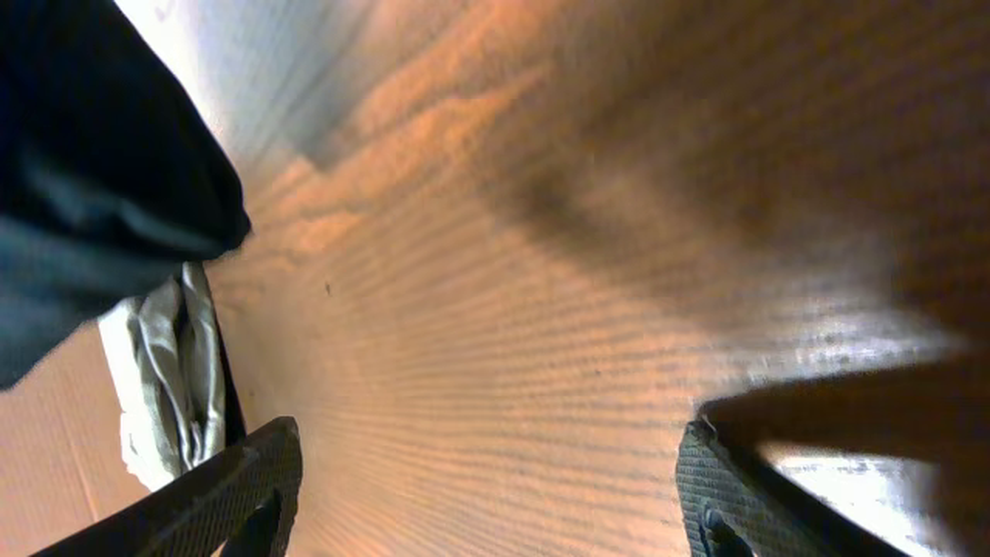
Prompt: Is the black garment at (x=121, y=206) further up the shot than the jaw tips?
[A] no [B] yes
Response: [B] yes

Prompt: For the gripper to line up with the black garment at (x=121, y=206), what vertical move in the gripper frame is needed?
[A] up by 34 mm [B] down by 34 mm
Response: [A] up by 34 mm

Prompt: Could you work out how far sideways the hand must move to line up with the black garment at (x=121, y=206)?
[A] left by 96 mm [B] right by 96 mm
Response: [A] left by 96 mm

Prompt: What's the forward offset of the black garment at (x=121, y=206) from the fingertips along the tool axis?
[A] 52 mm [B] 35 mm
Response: [A] 52 mm

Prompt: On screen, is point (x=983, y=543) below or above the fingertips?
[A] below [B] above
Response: [A] below

